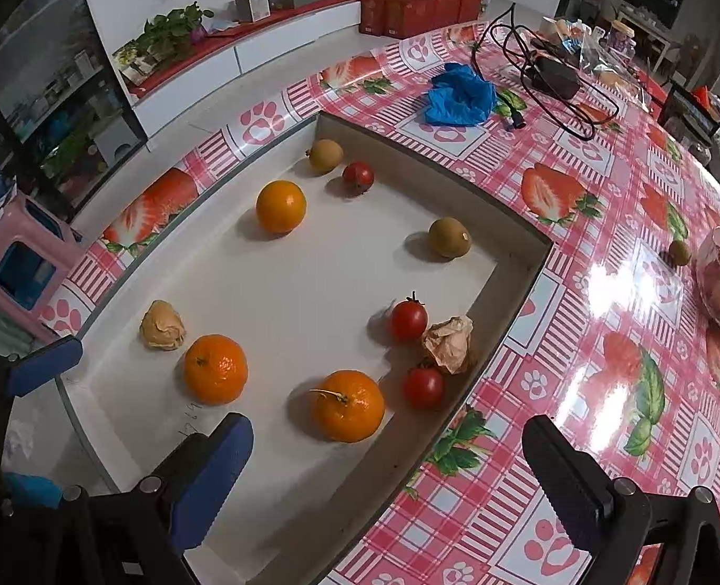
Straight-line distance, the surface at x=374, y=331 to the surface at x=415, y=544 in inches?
5.0
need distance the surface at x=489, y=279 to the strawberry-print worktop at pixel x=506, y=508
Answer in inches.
5.7
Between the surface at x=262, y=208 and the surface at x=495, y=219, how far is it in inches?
6.0
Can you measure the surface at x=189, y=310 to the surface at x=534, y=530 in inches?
10.2
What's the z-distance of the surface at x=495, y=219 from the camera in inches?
7.8
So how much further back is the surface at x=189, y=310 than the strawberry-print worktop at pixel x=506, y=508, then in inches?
2.2
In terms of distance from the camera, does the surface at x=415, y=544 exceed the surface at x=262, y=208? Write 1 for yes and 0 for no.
0
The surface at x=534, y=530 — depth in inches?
5.2
